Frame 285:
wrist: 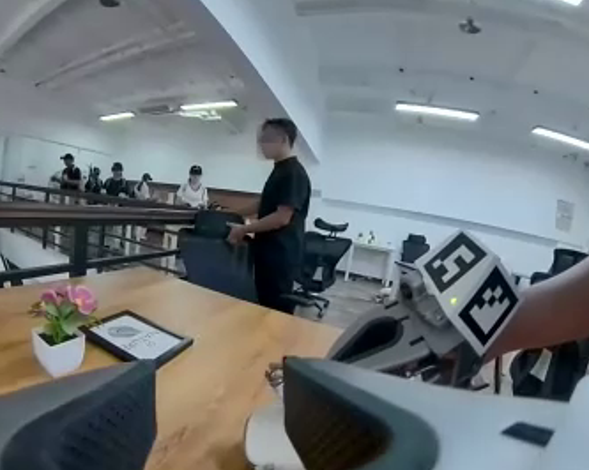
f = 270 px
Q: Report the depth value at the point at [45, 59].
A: 9.5 feet
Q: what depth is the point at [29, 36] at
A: 7.3 feet
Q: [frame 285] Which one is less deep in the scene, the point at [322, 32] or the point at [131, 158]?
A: the point at [322, 32]
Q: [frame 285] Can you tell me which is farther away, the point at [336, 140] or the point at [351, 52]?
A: the point at [336, 140]
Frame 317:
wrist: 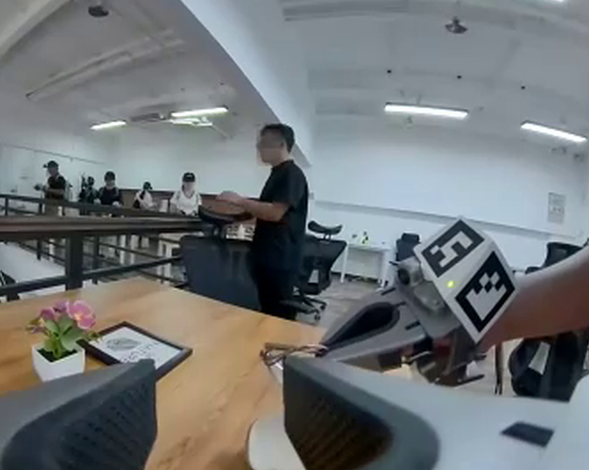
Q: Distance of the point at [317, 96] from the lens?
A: 14.4 feet
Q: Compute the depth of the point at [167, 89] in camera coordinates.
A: 13.8 feet
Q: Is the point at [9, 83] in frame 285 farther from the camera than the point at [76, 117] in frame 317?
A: nope
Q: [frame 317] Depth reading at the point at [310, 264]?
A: 10.1 feet
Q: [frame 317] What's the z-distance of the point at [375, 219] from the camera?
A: 16.5 feet
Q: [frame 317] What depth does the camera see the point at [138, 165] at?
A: 17.1 feet
